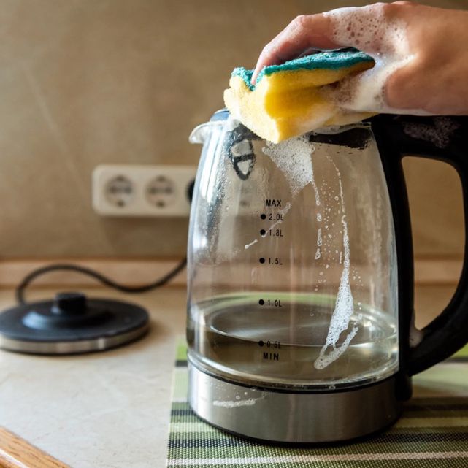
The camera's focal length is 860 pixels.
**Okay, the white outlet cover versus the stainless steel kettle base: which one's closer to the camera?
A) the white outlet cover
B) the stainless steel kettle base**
B)

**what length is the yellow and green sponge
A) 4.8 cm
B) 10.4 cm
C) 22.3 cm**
B)

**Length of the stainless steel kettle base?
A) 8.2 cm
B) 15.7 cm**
B)

